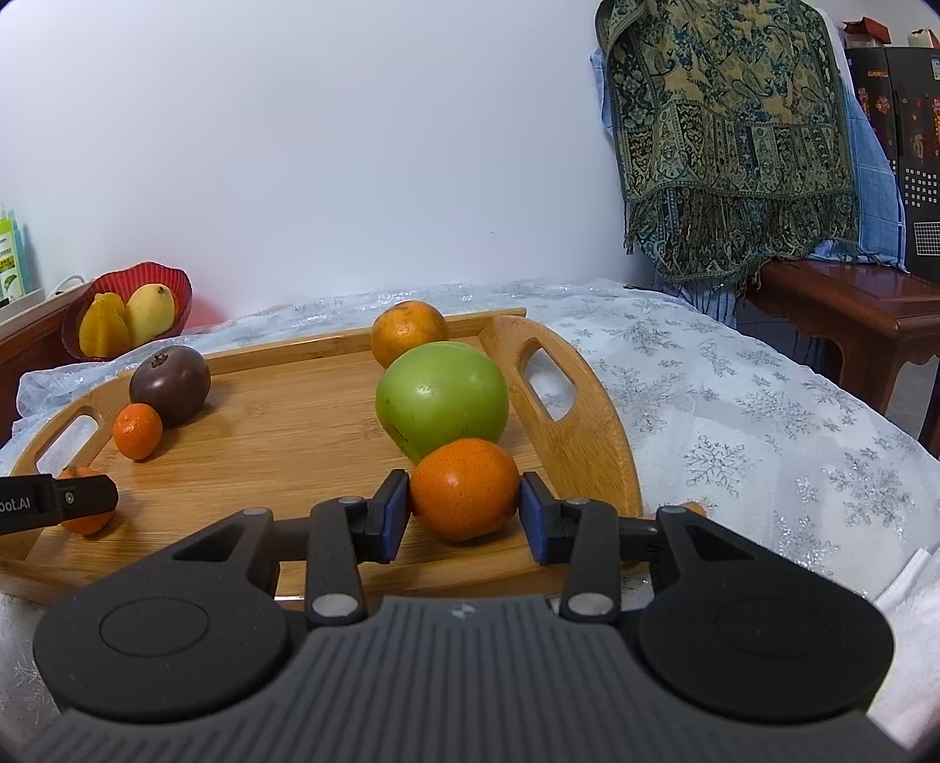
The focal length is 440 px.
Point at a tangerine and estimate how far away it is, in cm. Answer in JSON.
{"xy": [465, 486], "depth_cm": 12.5}
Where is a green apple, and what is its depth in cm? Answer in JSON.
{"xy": [442, 393], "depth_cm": 17.5}
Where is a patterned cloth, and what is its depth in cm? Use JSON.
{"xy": [729, 112], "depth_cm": 53.0}
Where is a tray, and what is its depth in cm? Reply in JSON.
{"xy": [288, 433], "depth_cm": 24.4}
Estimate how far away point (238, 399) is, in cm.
28.7
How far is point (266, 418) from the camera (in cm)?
26.1
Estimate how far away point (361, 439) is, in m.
0.232
